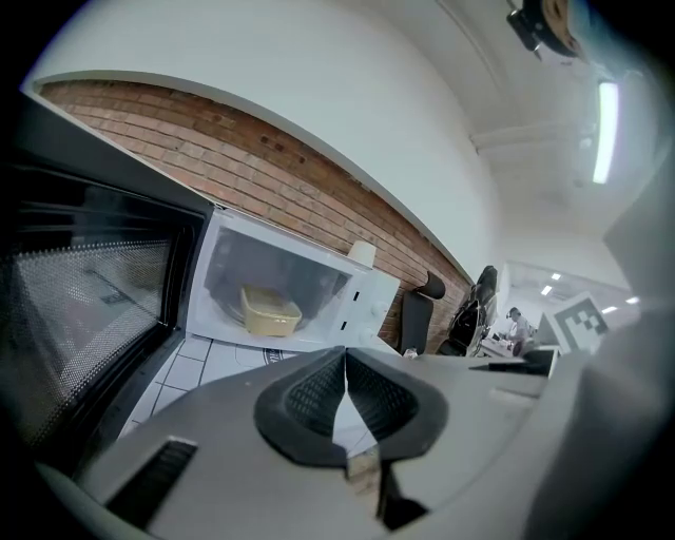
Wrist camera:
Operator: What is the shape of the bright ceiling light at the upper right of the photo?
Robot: A long, narrow bar
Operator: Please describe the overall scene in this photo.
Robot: A gripper with dark, textured fingers faces an open appliance that has something inside it. A brick wall runs behind it, beneath a broad white surface. Office-style chairs, a person and bright ceiling lights are visible in the background to the right.
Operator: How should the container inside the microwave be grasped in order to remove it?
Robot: Hold it gently by its opposite sides and keep it level as it is drawn out through the open door.
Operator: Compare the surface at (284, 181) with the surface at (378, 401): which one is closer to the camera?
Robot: The surface at (378, 401)
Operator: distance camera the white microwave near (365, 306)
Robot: ~13.9 inches
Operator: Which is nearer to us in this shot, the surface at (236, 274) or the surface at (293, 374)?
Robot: The surface at (293, 374)
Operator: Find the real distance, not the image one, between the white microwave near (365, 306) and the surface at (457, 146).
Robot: ~67.3 inches
